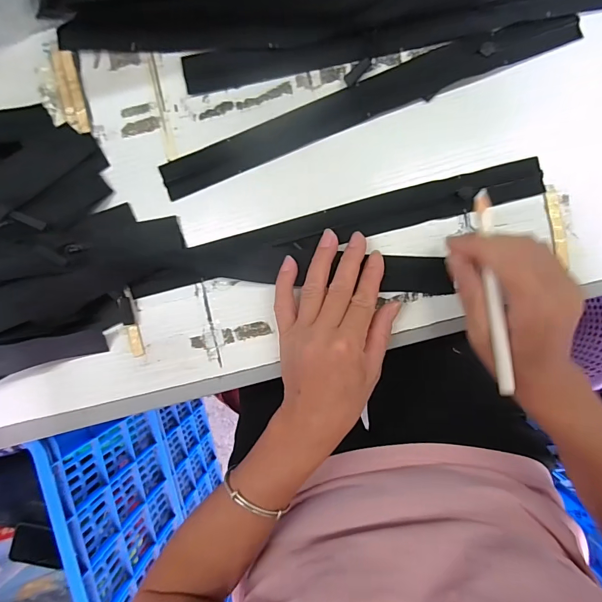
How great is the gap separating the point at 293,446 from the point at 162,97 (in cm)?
30.7

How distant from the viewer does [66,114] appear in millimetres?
335

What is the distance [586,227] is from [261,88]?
388 millimetres

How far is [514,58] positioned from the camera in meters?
0.313

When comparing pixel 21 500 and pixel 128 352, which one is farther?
pixel 21 500

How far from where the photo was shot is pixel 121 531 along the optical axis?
612 mm

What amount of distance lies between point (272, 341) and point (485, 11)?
1.026 feet

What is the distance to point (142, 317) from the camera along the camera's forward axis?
13.41 inches

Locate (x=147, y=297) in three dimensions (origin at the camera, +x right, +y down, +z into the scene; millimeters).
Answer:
(-134, -2, 341)

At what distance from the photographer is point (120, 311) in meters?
0.334

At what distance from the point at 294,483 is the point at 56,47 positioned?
0.407 metres

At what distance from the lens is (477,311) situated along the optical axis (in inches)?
10.62

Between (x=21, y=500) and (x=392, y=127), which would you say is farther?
(x=21, y=500)

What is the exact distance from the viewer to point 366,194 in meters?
0.327

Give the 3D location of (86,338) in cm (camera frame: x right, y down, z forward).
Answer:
(-18.0, 3.2, 32.7)

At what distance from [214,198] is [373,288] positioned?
0.505 ft

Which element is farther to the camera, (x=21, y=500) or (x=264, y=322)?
(x=21, y=500)

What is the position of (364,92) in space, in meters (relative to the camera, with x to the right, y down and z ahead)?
(0.052, -0.170, 0.326)

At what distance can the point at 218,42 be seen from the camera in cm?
33.3

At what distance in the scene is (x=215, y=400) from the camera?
108.7 centimetres

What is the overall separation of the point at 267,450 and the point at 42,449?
0.365m
